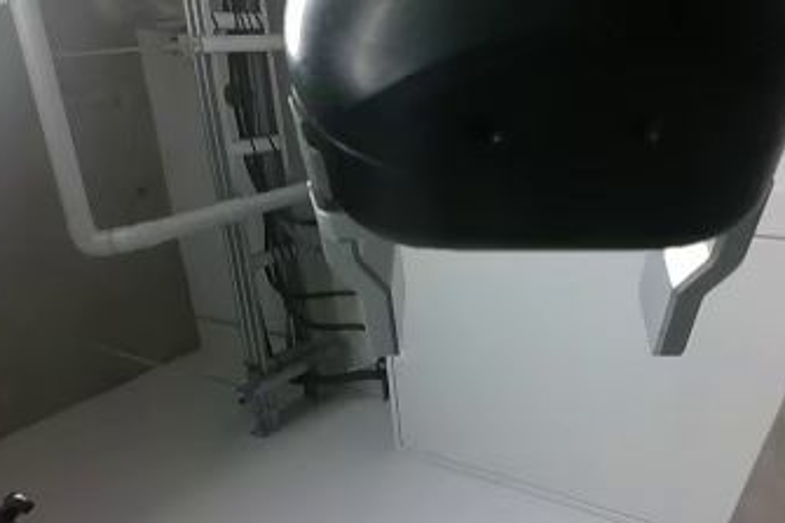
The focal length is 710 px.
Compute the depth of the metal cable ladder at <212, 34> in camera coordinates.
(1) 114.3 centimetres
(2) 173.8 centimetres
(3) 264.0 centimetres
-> 2
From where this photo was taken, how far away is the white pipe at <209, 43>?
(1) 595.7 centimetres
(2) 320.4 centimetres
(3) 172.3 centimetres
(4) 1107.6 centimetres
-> 3
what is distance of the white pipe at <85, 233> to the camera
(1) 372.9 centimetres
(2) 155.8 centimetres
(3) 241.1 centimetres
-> 2
